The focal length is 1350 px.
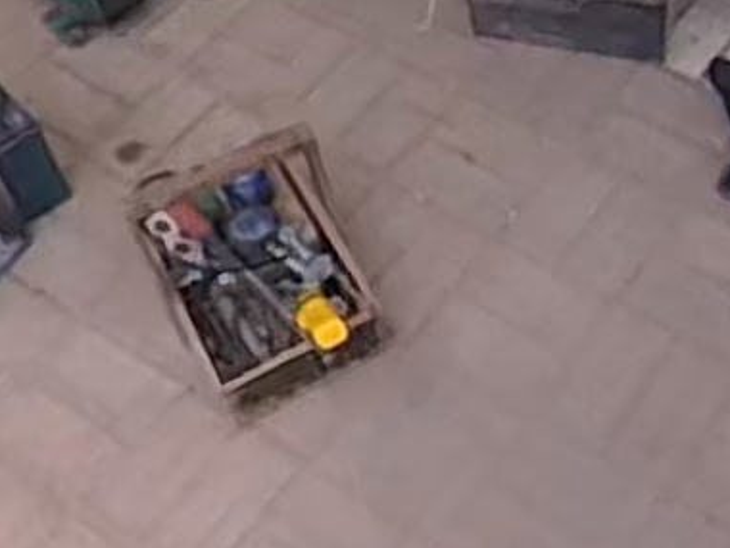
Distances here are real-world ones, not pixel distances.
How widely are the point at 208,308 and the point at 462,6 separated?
55.2cm

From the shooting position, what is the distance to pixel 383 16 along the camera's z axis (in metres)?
1.960

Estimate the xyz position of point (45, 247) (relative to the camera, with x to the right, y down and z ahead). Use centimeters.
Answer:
(-40.9, -4.0, 186.4)

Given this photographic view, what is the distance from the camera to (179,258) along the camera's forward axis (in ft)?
5.721

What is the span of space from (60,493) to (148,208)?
364 mm

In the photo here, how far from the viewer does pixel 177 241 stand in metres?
1.752

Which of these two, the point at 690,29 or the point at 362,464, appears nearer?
the point at 362,464

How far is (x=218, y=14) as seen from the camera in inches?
79.28

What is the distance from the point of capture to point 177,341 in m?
1.729

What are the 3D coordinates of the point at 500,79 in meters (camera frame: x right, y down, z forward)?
(0.187, -0.269, 1.854)

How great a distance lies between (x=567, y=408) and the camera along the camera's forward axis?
1580mm

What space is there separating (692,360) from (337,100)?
63.0 centimetres

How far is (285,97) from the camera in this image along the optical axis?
75.51 inches

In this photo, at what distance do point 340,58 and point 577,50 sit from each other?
1.111 ft

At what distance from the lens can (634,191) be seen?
175.4 centimetres

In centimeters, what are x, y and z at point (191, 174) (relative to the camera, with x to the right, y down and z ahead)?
(-19.1, -11.4, 156.4)

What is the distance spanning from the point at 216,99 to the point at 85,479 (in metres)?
0.556

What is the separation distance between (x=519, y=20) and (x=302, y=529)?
0.743 meters

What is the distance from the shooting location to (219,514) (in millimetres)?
1630
